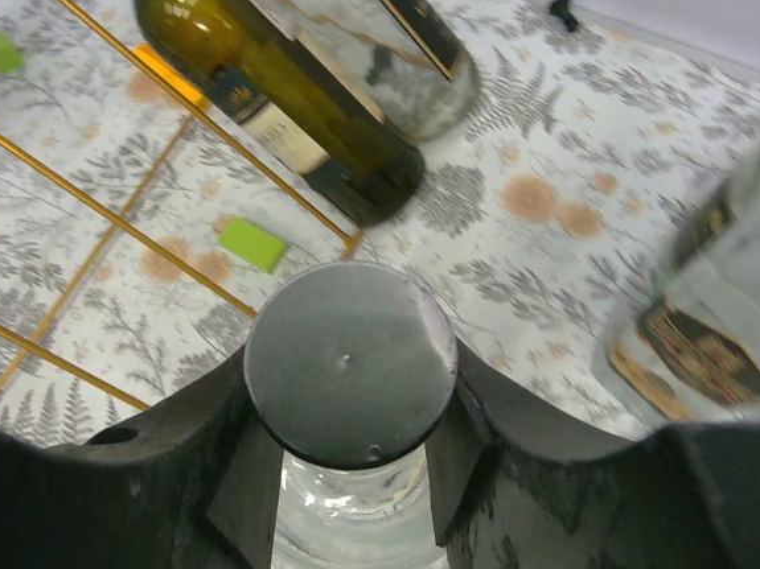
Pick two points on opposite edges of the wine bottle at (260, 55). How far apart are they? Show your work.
True span ≈ 7.0 cm
Endpoints: (216, 104), (294, 18)
Span in pixels = √((294 - 216)² + (104 - 18)²) = 116 px
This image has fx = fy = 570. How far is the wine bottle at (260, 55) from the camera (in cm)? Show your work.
Distance = focal length × true span / span in pixels = 570 × 7.0 / 116 = 34.4 cm
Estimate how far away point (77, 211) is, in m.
0.49
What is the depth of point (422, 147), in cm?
46.7
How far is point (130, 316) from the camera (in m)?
0.44
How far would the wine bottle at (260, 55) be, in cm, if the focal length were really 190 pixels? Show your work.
Distance = focal length × true span / span in pixels = 190 × 7.0 / 116 = 11.5 cm
